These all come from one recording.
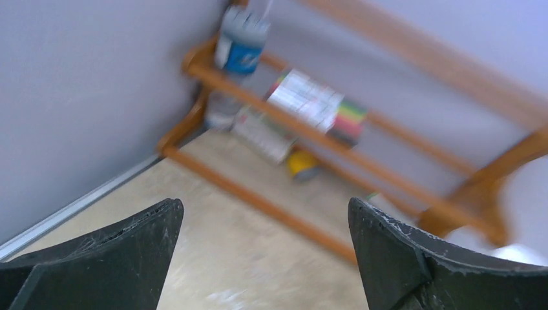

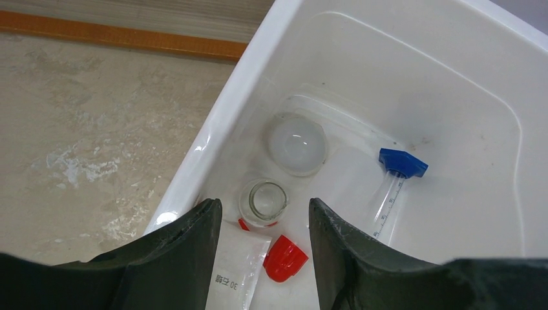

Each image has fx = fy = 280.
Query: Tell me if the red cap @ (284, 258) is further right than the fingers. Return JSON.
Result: {"answer": true}
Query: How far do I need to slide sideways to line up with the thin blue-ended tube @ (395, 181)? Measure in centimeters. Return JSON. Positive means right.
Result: {"right_cm": 13.9}
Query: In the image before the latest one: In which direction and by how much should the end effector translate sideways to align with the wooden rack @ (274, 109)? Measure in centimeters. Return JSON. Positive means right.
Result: {"right_cm": 0.3}
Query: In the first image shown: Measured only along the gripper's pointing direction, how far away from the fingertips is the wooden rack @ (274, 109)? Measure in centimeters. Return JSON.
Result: {"answer_cm": 21.7}
